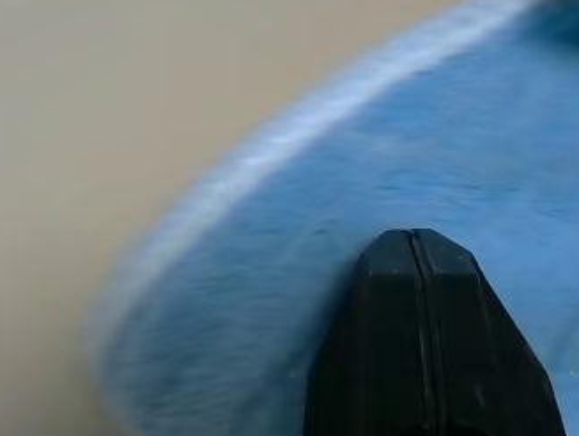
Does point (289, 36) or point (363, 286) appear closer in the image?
point (363, 286)

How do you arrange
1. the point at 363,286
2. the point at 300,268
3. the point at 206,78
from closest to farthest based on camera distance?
the point at 363,286 → the point at 300,268 → the point at 206,78

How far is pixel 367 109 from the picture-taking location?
15.3cm

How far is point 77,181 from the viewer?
0.180 meters

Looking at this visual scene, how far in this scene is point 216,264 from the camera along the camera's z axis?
0.141 metres

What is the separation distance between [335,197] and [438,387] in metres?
0.068

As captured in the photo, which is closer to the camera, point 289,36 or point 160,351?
point 160,351

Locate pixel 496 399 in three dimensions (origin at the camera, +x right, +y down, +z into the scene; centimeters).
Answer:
(2.4, 2.1, 8.1)

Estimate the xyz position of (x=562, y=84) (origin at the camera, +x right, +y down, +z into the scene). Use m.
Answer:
(0.065, -0.032, 0.161)

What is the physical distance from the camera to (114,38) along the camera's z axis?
0.208m

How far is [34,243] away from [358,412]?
11.3 centimetres

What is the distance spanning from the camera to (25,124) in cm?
18.9

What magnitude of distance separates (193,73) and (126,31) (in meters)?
0.027

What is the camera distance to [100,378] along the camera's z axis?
0.141m

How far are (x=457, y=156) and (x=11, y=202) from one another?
10.8cm

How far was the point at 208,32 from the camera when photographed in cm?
21.0

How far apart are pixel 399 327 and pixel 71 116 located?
130 millimetres

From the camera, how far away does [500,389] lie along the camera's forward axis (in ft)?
0.270

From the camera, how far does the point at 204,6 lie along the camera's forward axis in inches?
8.51

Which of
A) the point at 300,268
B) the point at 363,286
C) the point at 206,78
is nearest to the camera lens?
the point at 363,286

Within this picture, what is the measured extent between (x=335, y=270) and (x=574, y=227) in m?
0.055

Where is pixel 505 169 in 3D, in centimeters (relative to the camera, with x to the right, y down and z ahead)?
(4.8, -1.1, 15.2)

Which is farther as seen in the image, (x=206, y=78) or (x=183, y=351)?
(x=206, y=78)
